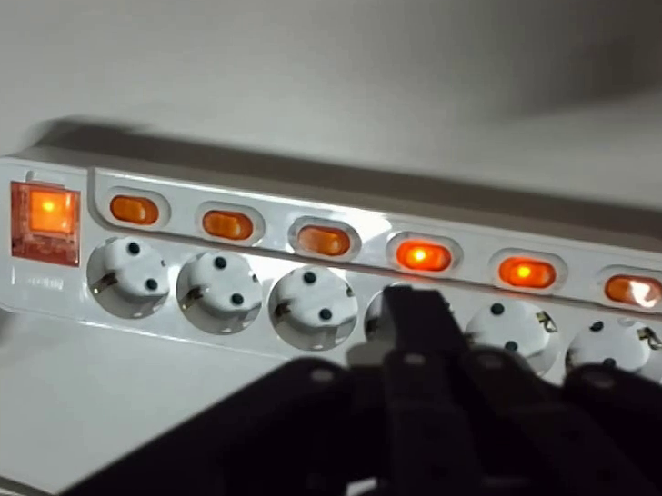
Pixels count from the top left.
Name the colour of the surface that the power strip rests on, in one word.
White
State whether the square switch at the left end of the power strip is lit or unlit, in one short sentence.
The square switch is lit.
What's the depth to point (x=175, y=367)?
34.5 centimeters
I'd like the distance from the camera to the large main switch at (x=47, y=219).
29.0 centimeters
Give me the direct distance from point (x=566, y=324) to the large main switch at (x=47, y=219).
22.7 centimeters
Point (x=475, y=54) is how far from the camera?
28.9 centimeters
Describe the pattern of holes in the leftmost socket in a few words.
Two dark round holes, set diagonally
